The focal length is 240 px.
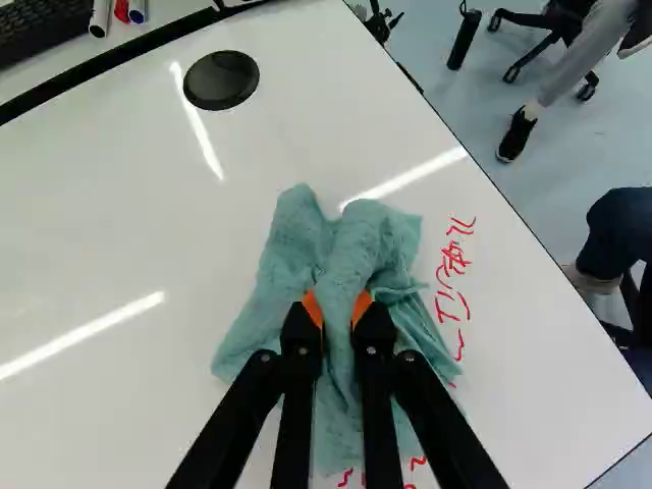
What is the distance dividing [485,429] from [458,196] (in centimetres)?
20.0

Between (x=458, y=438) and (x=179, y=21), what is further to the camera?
(x=179, y=21)

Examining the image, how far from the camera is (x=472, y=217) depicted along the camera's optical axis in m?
0.233

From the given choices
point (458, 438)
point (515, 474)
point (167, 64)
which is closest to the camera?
point (458, 438)

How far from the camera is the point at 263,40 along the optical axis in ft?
0.973

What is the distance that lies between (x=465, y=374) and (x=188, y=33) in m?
0.494

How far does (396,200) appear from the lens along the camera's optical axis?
0.239m

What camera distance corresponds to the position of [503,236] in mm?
227

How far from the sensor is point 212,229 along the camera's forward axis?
235 mm

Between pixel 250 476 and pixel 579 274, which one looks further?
pixel 579 274

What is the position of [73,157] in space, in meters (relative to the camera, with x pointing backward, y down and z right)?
(-0.260, -0.106, -0.288)

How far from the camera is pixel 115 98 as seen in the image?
279 millimetres

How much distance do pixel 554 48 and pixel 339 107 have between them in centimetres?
188.9

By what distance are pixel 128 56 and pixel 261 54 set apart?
0.172 m

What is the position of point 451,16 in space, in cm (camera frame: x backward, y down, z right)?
(-138.7, -138.7, 68.0)

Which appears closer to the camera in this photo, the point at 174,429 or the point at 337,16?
the point at 174,429

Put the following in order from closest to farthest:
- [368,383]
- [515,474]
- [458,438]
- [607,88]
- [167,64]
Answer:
1. [458,438]
2. [368,383]
3. [515,474]
4. [167,64]
5. [607,88]

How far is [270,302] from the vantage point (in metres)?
0.195

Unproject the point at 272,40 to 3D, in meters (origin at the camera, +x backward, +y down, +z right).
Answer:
(-0.296, -0.263, -0.077)

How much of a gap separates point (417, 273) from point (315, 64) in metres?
0.267

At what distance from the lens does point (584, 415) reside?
0.187 meters

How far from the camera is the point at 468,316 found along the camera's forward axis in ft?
0.688

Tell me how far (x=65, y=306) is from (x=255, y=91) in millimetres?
288
